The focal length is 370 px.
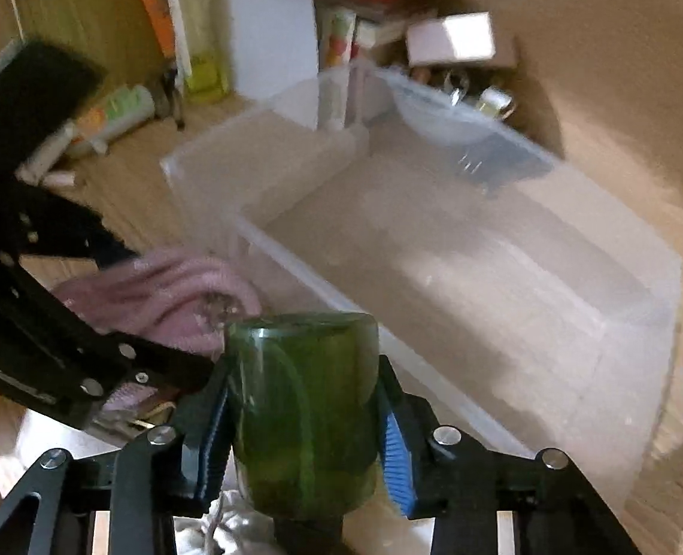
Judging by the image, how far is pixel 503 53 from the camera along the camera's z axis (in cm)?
22.9

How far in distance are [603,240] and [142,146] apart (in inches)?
14.99

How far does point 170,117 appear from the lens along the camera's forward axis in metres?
0.325

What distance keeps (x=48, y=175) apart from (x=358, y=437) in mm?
356

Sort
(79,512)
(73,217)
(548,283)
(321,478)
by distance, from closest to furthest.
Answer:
(79,512), (321,478), (73,217), (548,283)

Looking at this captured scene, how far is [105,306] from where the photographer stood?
0.165m

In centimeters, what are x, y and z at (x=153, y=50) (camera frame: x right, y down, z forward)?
(-21.2, -26.8, 33.2)

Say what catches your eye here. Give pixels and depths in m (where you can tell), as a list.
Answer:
- rope [169,290]
- dark green bottle [304,410]: 0.085 m

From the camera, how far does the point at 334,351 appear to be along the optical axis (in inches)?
3.44

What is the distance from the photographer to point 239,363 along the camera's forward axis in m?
0.090

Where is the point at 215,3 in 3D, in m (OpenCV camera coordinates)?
(-0.112, -0.261, 0.266)

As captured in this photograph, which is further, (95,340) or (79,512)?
(95,340)

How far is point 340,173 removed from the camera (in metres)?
0.275

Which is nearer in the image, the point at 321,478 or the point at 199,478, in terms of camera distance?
the point at 199,478

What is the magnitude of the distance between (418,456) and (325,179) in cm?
22.9

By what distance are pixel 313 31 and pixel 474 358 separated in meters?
0.248

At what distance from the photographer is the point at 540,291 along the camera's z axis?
22.3 cm

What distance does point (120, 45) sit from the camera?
0.969 feet
